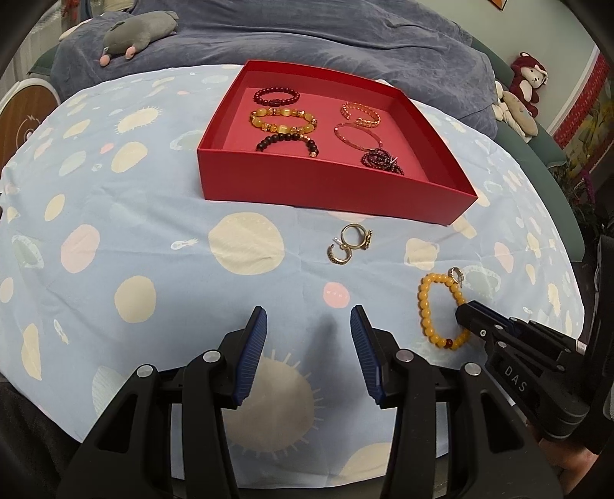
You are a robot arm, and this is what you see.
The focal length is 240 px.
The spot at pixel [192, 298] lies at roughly 5.3 in from the camera.
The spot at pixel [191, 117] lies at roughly 8.8 in from the camera.
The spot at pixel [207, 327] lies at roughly 5.0 in from the camera.
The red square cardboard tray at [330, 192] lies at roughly 6.8 in from the camera.
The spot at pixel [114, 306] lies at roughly 4.6 in from the camera.
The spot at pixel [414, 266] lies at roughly 7.2 in from the camera.
